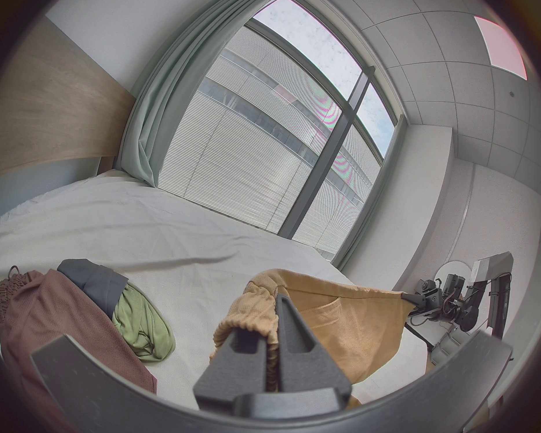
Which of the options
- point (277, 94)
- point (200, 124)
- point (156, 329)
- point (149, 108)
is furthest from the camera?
point (277, 94)

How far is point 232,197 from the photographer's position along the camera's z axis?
1.216 meters

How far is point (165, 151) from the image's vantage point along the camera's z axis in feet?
2.645

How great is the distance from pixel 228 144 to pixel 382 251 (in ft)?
6.981

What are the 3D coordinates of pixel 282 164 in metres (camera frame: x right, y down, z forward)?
(0.111, -0.478, 1.339)

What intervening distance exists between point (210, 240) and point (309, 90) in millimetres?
1599

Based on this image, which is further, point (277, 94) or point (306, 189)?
point (306, 189)

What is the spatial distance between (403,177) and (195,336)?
103.22 inches

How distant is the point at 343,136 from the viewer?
1.401 m

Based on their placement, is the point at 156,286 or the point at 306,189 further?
the point at 306,189

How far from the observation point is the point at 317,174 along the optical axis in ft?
4.847

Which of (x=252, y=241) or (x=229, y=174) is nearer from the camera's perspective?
(x=252, y=241)

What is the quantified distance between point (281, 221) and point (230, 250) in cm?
93.8

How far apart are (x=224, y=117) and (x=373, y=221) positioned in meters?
2.157

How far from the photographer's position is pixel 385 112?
67.19 inches

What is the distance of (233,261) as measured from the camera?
0.599 meters

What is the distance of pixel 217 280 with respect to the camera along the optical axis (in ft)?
1.439

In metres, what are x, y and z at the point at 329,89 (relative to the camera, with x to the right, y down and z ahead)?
(0.634, -1.349, 1.236)

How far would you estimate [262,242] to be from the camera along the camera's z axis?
3.342 ft

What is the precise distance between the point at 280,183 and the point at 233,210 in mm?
502

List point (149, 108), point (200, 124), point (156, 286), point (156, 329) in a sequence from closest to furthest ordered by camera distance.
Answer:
point (156, 329) < point (156, 286) < point (149, 108) < point (200, 124)

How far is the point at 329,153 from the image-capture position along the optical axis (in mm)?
1445

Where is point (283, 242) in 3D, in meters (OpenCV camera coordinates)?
(0.107, 0.223, 1.260)
